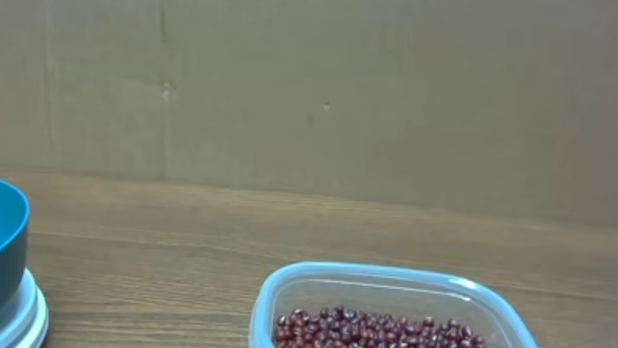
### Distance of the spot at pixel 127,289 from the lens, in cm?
~41.4 cm

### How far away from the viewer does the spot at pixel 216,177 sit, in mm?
~636 mm

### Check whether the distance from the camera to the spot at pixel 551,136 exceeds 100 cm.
nope

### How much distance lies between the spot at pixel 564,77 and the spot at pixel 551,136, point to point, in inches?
~2.6 in

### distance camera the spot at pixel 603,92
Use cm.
~59.7 cm

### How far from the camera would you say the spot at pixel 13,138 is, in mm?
~620 mm

